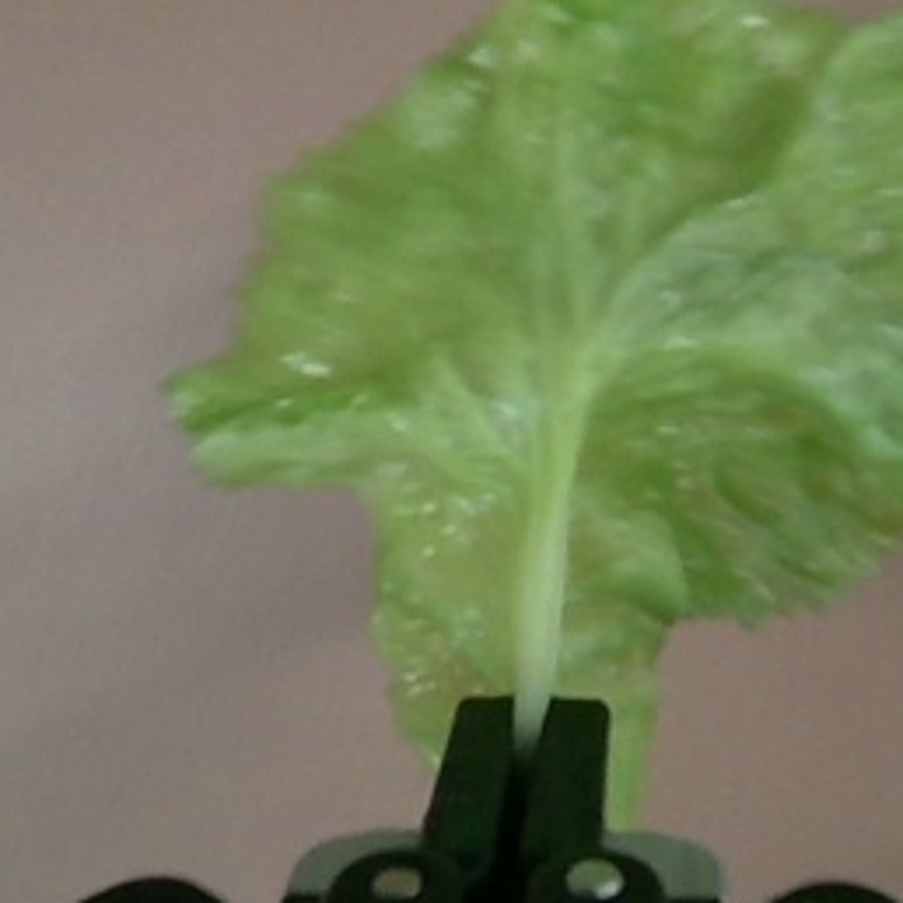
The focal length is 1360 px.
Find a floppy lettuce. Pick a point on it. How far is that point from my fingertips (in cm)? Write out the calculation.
Where the fingertips would meet: at (528, 829), depth ≈ 16.4 cm
Floppy lettuce: at (677, 302), depth ≈ 19.6 cm
Forward = object depth - fingertip depth = 19.6 - 16.4 = 3.2 cm
Right of the fingertips ≈ 2.0 cm
Down from the fingertips ≈ -6.4 cm
Total distance = √(forward² + right² + down²) = √(3.2² + 2.0² + (-6.4)²) = 7.4 cm
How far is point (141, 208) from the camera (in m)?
0.339
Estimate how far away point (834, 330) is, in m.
0.196
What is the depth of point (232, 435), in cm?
20.4
